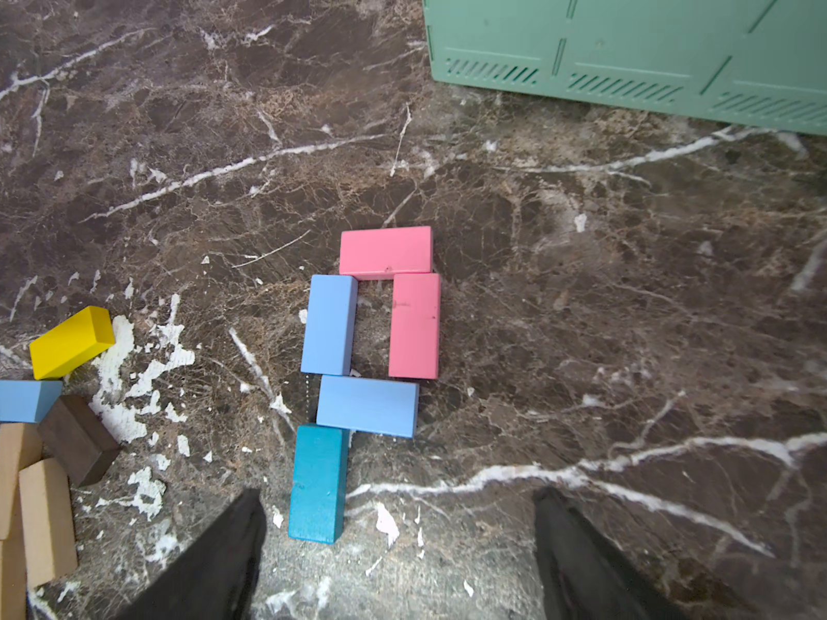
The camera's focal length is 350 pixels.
Prompt: how wide is the teal block at (318, 482), more than 20 mm?
(A) No (B) Yes
Response: B

Prompt: What distance separates the brown marble worktop at (601, 268) from the camera?
(A) 210 mm (B) 127 mm (C) 77 mm
Response: A

